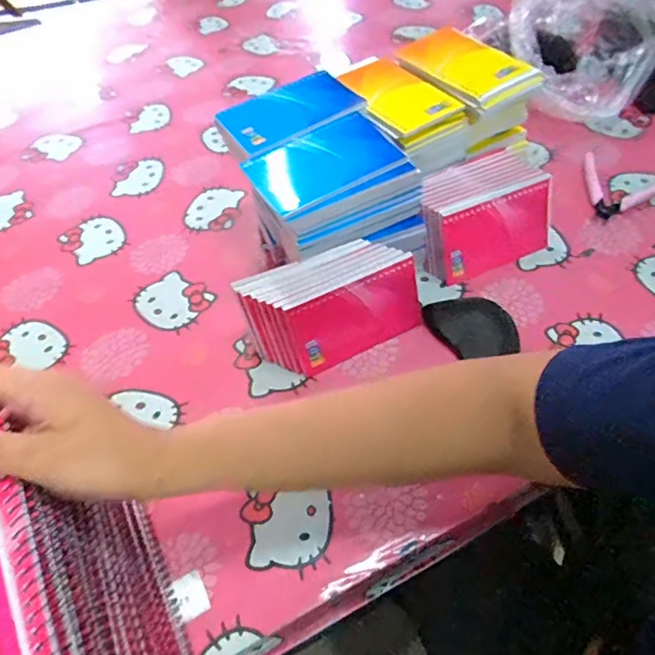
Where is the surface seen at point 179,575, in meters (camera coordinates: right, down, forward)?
(-0.115, 0.193, 0.385)

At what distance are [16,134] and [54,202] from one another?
0.218 meters

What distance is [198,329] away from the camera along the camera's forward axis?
1.722 feet

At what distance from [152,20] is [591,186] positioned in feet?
3.022

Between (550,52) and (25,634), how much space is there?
966 millimetres

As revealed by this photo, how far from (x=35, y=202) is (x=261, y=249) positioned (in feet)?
1.112

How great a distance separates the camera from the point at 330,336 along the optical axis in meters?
0.468

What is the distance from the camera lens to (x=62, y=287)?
57.6 cm

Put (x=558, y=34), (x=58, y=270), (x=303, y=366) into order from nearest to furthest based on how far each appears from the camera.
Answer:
(x=303, y=366) → (x=58, y=270) → (x=558, y=34)

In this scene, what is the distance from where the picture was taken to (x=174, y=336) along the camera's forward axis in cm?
52.1

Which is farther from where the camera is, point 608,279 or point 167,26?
point 167,26

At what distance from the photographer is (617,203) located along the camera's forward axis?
1.923ft

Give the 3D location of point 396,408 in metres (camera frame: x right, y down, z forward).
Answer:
(0.041, 0.048, 0.296)

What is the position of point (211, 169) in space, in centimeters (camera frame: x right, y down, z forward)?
(-16.0, -21.6, 68.5)

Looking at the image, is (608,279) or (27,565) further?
(608,279)

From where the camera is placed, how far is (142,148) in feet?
2.402

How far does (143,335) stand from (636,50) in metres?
0.741

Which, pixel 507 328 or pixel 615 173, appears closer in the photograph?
pixel 507 328

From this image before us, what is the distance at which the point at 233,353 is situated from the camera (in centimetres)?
50.5

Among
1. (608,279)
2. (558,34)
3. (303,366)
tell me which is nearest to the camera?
(303,366)

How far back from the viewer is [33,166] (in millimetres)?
727

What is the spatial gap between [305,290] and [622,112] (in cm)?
55.1

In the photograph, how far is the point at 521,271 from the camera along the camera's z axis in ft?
1.786
